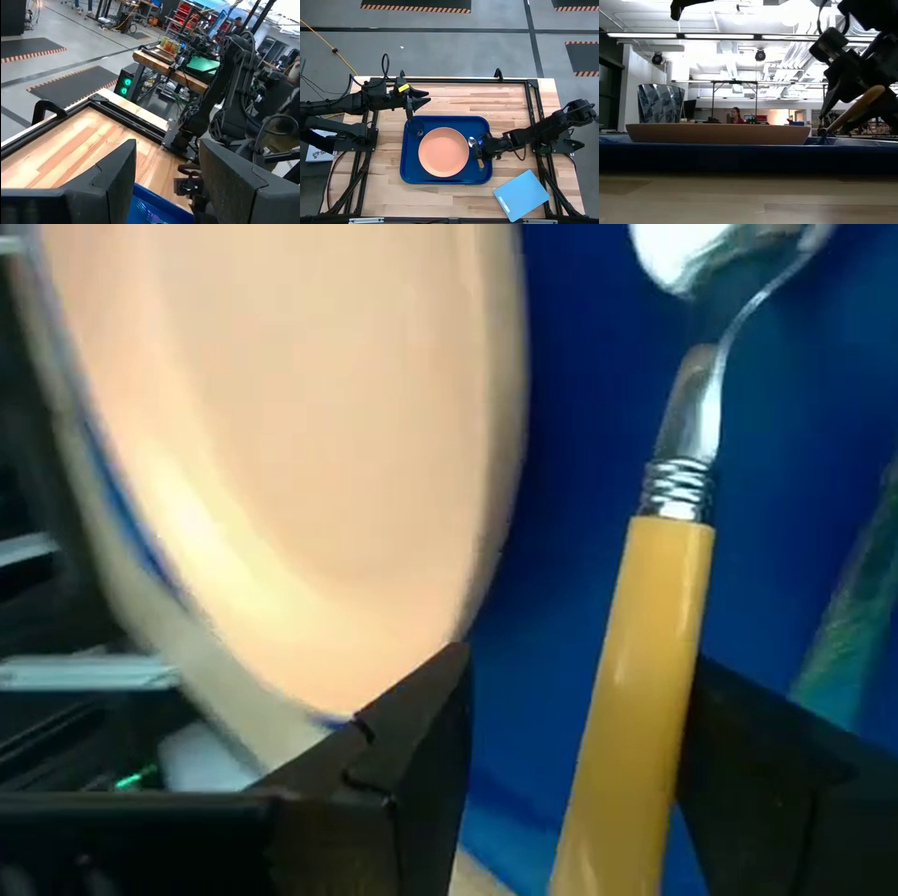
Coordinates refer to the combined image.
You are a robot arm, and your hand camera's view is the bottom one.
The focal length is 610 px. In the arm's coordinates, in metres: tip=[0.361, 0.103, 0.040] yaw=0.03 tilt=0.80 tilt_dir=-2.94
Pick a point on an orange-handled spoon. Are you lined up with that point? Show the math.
Orange-handled spoon: at (660, 626)
Spot straight below the gripper: (696, 579)
Offset right in the image: about 0.019 m (measured in the arm's xy plane; from this camera angle, the point appears left of the landing spot)
Offset up in the image: about 0.019 m (measured in the arm's xy plane; from this camera angle, the point appears below the landing spot)
Image right, in the arm's axes = (cos(yaw), sin(yaw)) = (cos(0.03), sin(0.03)) = (1.000, 0.030)
Image up, in the arm's axes = (-sin(yaw), cos(yaw)) = (-0.030, 1.000)
Move = offset right * image right + offset up * image up = 0.019 * (1.000, 0.030) + 0.019 * (-0.030, 1.000) = (0.018, 0.020) m
Goal = tip + move = (0.361, 0.103) + (0.018, 0.020) = (0.379, 0.123) m
Distance to move = sqrt(0.018^2 + 0.020^2) = 0.027 m
Lined up (within 0.02 m)? 0.027 >= 0.02, so no
